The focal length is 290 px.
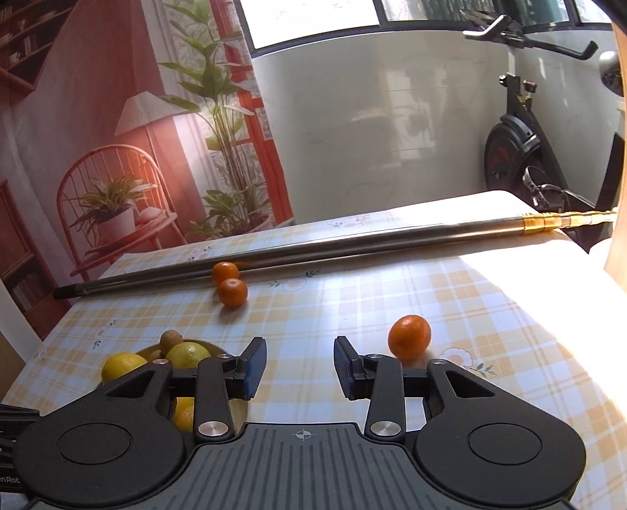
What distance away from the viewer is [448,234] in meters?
0.349

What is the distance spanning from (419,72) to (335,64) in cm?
40.2

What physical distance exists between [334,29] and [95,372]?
5.418ft

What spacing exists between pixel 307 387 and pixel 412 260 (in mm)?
209

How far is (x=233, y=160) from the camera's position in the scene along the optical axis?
1.082 meters

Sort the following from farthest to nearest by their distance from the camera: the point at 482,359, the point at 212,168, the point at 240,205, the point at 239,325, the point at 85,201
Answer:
the point at 240,205 → the point at 212,168 → the point at 85,201 → the point at 239,325 → the point at 482,359

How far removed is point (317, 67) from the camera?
1.109m

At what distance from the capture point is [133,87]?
73.8cm

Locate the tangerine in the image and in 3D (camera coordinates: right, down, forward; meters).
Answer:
(409, 337), at (0.087, 0.050, 0.219)

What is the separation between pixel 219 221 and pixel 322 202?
0.589 meters

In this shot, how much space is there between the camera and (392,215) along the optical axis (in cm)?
47.3

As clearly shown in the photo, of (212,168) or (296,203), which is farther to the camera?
(296,203)

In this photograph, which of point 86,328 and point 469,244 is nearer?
point 469,244

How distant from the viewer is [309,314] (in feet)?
1.045

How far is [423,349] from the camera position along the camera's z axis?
0.733ft

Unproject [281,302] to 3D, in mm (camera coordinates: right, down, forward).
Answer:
(-23, 34, 350)

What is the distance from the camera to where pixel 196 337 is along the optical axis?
331 millimetres

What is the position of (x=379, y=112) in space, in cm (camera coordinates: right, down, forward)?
(37.6, -76.8, 120.4)
